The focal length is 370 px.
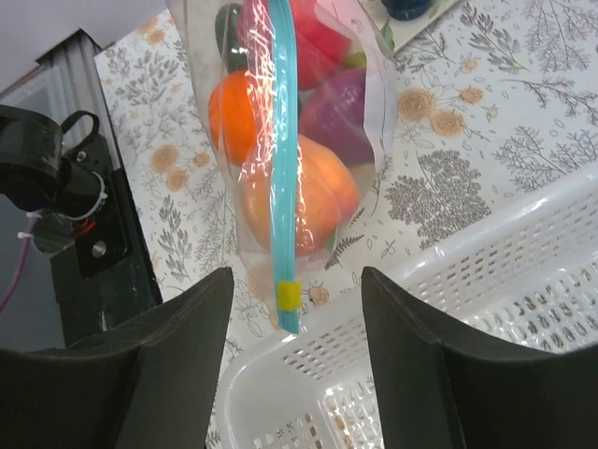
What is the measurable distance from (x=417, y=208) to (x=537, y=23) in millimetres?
234

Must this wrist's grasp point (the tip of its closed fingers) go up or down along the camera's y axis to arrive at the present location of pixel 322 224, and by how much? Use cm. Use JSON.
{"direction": "up", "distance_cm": 2.1}

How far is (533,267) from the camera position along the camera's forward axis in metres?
0.284

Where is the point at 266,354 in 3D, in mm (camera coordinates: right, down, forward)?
(-22, 84, 243)

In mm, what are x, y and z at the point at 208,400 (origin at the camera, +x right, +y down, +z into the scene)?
(-28, 53, 113)

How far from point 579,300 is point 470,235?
0.139 metres

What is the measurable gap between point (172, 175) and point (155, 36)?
0.252m

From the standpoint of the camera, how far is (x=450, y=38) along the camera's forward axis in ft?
1.299

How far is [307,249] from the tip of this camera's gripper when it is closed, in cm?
6.2

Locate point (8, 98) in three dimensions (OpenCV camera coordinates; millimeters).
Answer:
(-485, -217, 606)

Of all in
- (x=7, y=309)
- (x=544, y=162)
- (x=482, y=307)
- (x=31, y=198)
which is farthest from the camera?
(x=7, y=309)

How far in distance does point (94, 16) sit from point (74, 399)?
717mm

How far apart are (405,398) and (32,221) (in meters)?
0.562

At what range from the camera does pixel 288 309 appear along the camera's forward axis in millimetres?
182

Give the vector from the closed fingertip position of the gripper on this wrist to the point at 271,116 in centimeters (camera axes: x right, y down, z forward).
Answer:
(-1.3, -7.8, 4.4)

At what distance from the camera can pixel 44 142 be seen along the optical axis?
366mm

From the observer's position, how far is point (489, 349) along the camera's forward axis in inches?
2.70

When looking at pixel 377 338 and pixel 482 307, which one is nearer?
pixel 377 338

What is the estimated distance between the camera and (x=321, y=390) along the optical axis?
1.048 ft

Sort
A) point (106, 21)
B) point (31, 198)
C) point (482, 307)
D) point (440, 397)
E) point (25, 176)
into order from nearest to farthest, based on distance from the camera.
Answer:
point (440, 397) → point (482, 307) → point (25, 176) → point (31, 198) → point (106, 21)

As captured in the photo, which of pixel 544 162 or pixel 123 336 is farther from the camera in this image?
pixel 544 162

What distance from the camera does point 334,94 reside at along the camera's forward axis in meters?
0.224

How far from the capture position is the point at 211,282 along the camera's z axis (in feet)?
0.399

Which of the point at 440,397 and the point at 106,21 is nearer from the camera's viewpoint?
the point at 440,397

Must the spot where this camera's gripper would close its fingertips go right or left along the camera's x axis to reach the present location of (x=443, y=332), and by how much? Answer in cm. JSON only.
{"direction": "right", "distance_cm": 3.4}

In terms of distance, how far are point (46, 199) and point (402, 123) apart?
38.2 cm

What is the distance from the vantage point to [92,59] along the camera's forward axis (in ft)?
1.889
